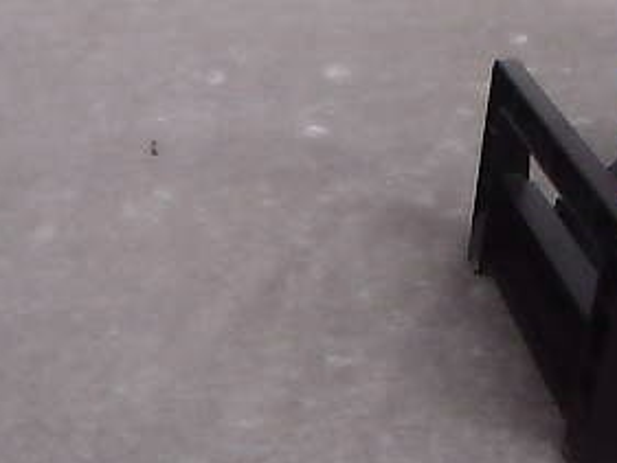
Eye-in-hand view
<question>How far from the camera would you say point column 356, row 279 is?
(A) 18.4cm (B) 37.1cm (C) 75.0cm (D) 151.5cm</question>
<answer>(B)</answer>
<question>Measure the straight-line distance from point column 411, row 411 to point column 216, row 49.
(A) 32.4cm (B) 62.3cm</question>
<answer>(A)</answer>
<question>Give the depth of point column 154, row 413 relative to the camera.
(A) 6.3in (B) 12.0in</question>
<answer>(B)</answer>
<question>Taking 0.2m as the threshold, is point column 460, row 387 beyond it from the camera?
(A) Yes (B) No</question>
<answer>(A)</answer>
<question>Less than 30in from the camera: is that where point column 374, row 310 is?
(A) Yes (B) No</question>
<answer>(A)</answer>
